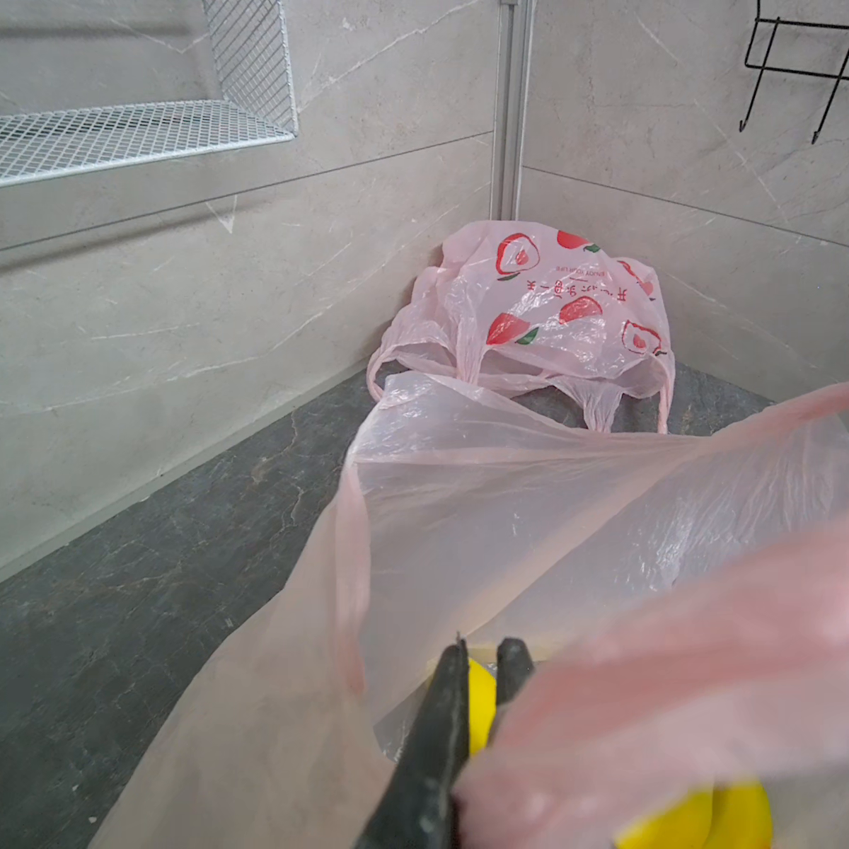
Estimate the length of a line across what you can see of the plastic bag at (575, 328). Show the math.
True span ~ 33.7 cm
Edges: (408, 304), (669, 342)
Span in the image = sqrt((669 - 408)**2 + (342 - 304)**2) = 264 px
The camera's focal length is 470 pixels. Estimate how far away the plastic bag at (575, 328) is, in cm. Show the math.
Depth = focal length * true span / span in the image = 470 * 33.7 / 264 = 60.0 cm
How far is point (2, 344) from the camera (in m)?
0.364
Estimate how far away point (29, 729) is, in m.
0.313
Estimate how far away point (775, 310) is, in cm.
63.3
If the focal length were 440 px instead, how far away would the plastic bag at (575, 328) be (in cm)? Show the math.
Depth = focal length * true span / span in the image = 440 * 33.7 / 264 = 56.2 cm
